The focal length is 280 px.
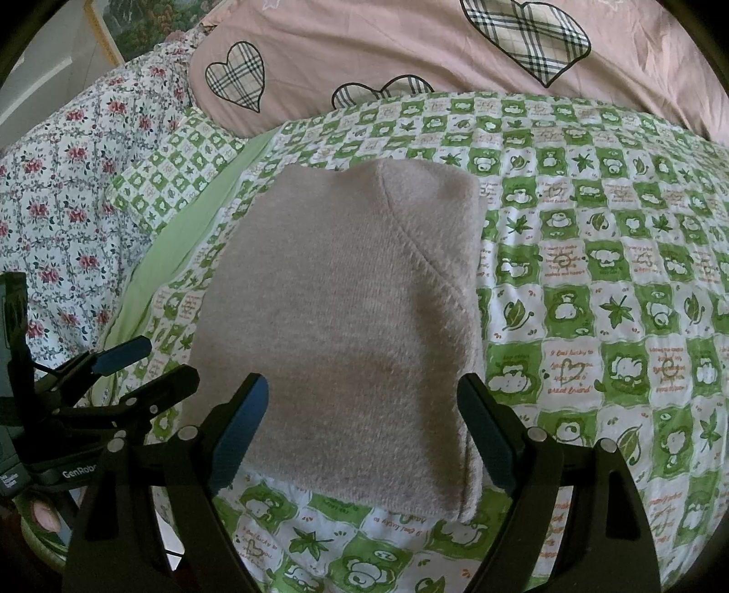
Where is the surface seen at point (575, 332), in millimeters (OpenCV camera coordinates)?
(144, 18, 153)

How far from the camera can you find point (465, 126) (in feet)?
1.047

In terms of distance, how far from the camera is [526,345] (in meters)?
0.169

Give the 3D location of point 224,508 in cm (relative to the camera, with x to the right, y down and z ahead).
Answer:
(-11.0, 16.1, 16.1)

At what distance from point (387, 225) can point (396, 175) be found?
0.065 m

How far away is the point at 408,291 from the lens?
168mm

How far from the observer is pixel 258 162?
489 mm

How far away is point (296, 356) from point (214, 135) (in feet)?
2.269

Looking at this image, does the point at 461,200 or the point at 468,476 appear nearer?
the point at 468,476

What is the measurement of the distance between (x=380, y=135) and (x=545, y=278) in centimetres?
32.0

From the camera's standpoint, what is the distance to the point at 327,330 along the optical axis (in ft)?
0.570

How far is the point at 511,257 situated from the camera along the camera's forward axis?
0.713ft

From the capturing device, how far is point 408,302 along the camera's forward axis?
16.4cm

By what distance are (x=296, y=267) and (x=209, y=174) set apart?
56.6 centimetres

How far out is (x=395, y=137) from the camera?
35.8cm

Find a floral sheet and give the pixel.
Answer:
(59, 182)

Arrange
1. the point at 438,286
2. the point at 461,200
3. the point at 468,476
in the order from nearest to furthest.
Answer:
the point at 468,476
the point at 438,286
the point at 461,200

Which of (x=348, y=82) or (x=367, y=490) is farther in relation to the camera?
(x=348, y=82)
